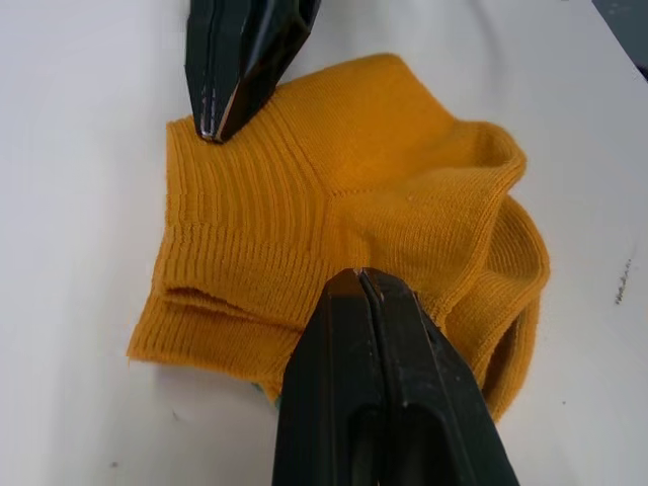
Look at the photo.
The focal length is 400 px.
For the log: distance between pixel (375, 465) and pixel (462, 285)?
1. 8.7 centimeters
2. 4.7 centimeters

2

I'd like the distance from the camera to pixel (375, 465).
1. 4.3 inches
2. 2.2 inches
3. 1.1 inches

2

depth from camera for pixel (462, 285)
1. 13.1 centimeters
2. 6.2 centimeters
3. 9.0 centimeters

3

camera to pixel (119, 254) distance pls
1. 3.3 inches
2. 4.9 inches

2

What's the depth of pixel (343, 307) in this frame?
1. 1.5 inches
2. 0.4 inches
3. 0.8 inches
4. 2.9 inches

4

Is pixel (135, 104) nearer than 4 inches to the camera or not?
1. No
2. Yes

1

